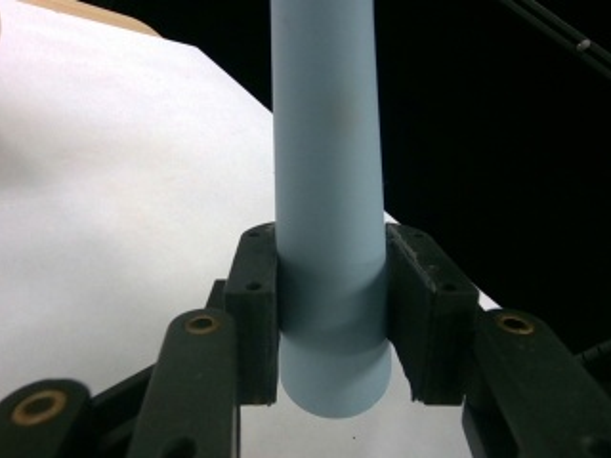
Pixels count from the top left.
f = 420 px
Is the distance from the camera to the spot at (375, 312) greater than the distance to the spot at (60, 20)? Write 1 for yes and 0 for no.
0

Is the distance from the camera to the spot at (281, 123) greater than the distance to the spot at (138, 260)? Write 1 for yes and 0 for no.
0

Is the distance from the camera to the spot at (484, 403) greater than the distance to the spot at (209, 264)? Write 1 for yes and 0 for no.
0

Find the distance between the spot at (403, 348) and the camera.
8.6 cm

